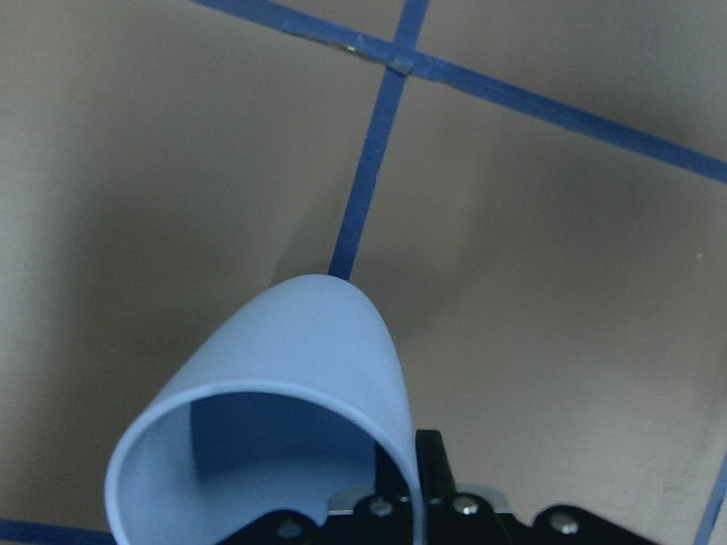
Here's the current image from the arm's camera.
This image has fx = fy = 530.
Input: Is the separation between the point at (x=56, y=92) and the camera under 20 inches?
Output: yep
Input: The cup near (x=285, y=376) is how far from the camera, in inches? Use a full sentence.
Output: The z-distance from the camera to the cup near (x=285, y=376) is 4.7 inches.
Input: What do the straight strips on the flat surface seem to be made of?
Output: Adhesive tape
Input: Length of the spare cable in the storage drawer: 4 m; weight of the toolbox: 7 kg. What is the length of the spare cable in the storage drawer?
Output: The spare cable in the storage drawer is 4 m long.
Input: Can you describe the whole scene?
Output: A light blue, hollow, rounded object is at the lower left, with black mechanical parts and metal screws beside it at the bottom edge. Behind it is a plain greyish surface marked with crossing strips of darker blue tape.
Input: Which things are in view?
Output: A light blue cup-like object, blue tape strips, a grey surface, black gripper parts, screws
